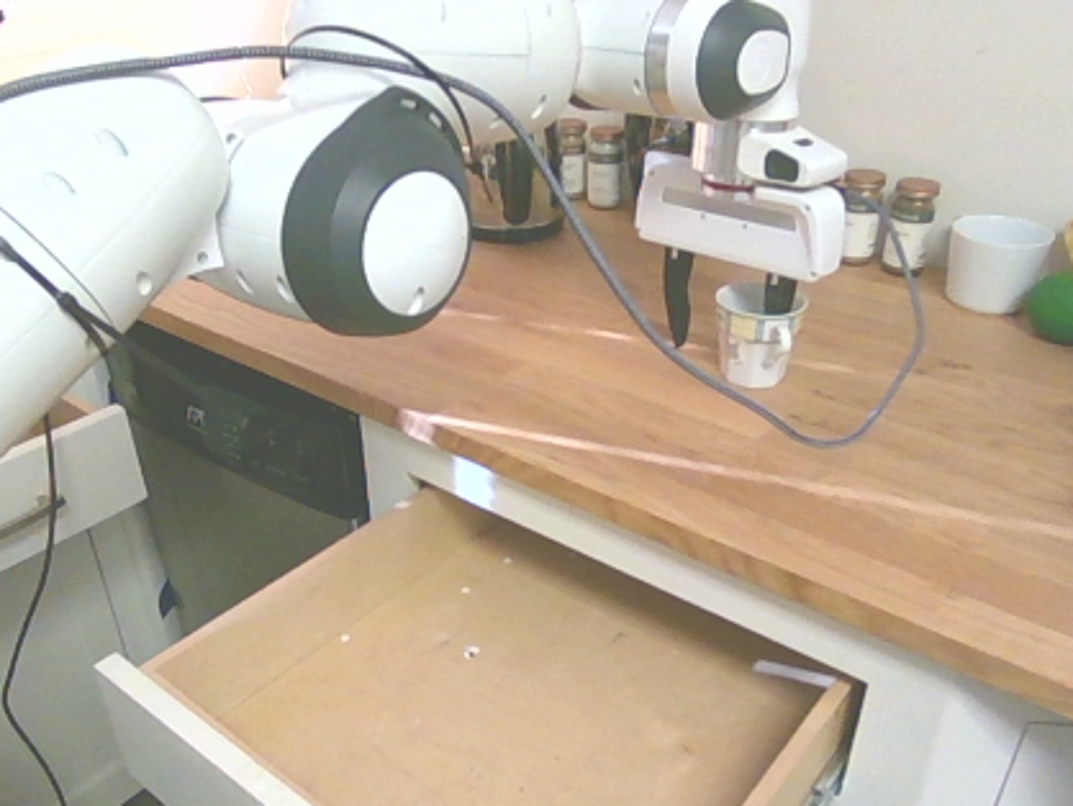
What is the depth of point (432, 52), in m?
0.515
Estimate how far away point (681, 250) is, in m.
0.931
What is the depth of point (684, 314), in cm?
95.7
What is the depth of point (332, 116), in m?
0.476
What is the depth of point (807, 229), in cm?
82.1
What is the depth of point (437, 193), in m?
0.472
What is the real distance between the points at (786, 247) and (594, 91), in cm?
20.8
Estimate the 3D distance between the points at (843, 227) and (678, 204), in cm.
15.1
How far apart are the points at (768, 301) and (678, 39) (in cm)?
25.1
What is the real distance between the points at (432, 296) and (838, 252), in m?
0.475
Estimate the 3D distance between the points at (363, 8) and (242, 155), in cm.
9.6
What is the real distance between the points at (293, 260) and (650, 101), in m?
0.412
